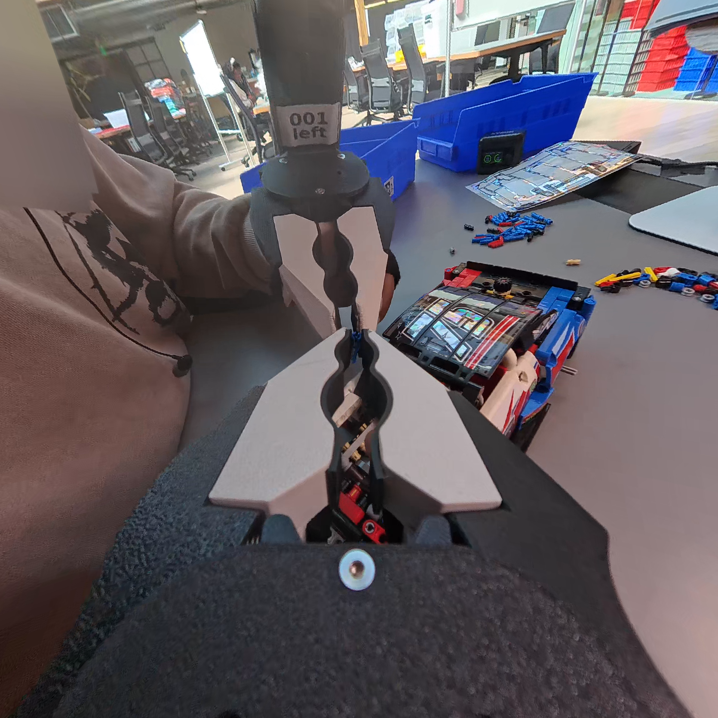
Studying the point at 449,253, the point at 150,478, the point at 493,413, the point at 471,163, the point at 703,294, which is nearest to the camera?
the point at 493,413

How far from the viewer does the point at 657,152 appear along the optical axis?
2.247 m

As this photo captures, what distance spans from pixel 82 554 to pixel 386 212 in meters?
0.269

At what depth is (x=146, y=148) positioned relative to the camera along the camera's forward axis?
368.0cm

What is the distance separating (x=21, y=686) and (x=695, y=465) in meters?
0.373

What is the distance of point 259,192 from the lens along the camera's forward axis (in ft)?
0.648

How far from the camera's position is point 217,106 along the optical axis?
14.890 feet

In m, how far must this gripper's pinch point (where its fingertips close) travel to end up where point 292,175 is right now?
0.127

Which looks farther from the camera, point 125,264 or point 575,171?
point 575,171

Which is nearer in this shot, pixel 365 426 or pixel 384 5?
pixel 365 426

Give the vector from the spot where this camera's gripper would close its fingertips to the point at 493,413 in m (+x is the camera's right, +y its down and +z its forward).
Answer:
(0.072, 0.043, 0.008)

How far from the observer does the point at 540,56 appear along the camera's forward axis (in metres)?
2.907

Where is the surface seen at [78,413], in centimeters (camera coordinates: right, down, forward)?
(-17.8, 3.4, 19.2)

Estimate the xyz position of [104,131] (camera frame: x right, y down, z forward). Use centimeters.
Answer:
(-283.3, -253.7, 335.8)

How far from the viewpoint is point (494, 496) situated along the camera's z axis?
0.065m

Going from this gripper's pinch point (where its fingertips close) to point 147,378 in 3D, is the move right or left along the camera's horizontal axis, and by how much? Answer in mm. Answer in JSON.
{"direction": "left", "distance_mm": 177}

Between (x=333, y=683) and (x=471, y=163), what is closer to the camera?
(x=333, y=683)

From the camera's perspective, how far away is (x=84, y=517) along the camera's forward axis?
17.6 centimetres

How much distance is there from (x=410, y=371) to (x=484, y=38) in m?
5.053

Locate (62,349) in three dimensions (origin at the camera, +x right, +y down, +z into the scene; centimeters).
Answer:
(-19.0, -0.6, 19.4)

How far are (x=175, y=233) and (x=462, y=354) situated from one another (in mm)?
342

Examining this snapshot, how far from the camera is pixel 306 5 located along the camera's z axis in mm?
137

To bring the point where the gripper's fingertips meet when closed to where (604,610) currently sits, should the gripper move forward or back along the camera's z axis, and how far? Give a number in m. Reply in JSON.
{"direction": "back", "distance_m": 0.104}

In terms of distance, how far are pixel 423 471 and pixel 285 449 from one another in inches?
1.34

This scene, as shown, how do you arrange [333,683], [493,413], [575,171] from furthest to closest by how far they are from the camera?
[575,171]
[493,413]
[333,683]

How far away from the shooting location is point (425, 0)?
11.120ft

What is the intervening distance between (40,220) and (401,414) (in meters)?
0.296
